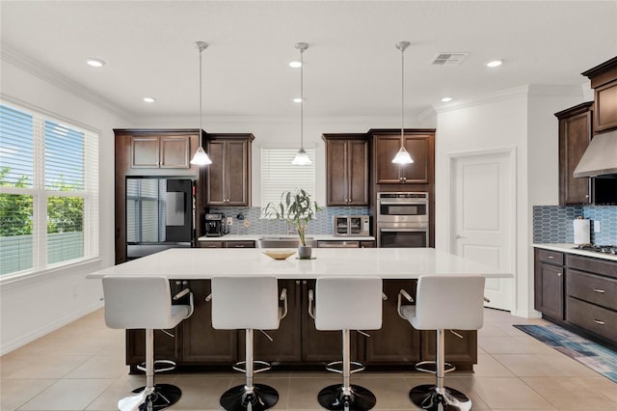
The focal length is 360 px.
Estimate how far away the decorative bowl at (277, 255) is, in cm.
304.1
